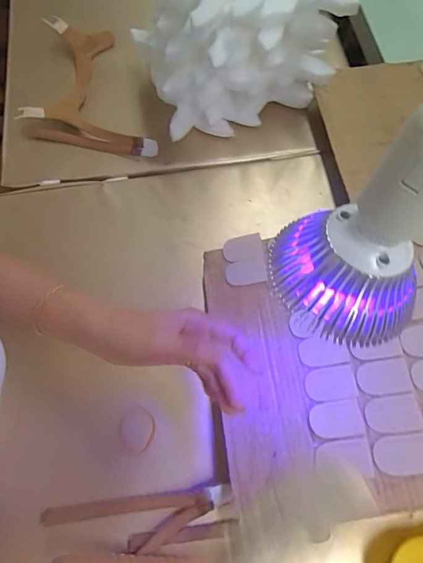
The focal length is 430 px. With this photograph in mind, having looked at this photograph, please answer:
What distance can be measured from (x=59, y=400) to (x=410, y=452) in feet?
1.13

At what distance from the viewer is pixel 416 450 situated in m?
0.37

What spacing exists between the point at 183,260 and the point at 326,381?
22.0 centimetres

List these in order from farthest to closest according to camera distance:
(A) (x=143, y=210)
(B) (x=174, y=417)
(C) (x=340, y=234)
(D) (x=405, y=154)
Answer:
(A) (x=143, y=210) → (B) (x=174, y=417) → (C) (x=340, y=234) → (D) (x=405, y=154)

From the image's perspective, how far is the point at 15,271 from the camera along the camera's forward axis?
0.41 m

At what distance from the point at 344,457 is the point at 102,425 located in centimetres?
24.2

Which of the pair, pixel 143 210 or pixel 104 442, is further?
pixel 143 210

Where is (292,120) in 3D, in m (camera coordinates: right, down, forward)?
(0.116, -0.232, 0.614)

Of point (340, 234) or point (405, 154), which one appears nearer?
point (405, 154)

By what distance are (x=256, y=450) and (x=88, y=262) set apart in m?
0.29

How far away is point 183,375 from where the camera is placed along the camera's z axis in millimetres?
451

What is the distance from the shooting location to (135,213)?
1.778 feet

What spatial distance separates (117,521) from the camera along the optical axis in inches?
16.23

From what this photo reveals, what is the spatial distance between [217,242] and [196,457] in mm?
247

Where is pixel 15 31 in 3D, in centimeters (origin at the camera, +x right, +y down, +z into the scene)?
(-29.6, -37.8, 64.3)

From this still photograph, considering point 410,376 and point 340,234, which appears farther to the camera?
point 410,376

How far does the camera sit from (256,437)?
0.41 m

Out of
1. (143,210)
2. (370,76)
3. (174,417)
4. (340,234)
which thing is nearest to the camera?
(340,234)

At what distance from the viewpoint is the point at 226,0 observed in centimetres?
47.3

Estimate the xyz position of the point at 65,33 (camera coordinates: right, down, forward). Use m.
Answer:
(-0.218, -0.371, 0.636)

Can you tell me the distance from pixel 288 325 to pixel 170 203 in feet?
0.73

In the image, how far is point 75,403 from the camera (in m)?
0.45

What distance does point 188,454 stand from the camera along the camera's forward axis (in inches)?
17.04
